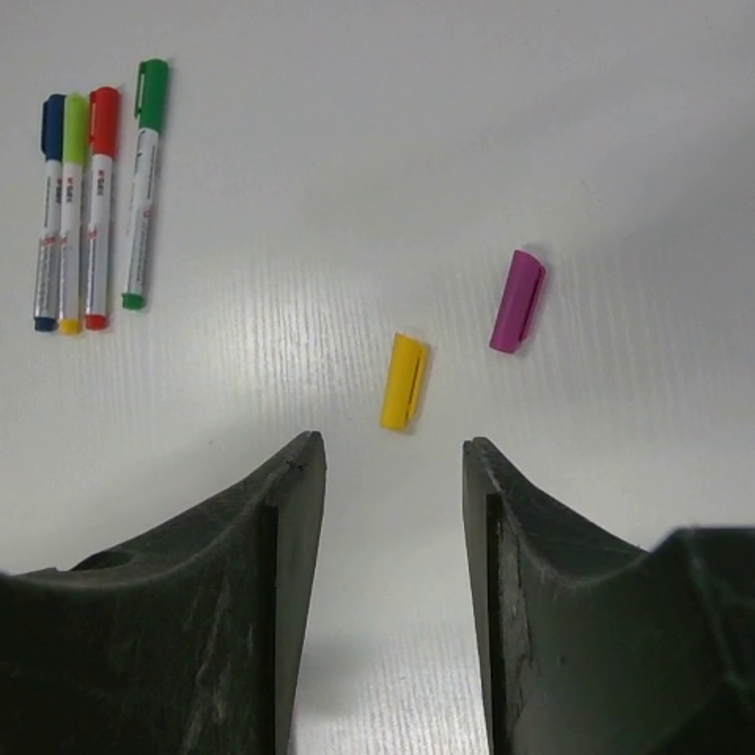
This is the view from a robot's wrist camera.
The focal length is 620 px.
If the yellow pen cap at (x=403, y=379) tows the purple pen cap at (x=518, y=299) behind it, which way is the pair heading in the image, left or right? left
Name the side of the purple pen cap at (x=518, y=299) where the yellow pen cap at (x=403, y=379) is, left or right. left
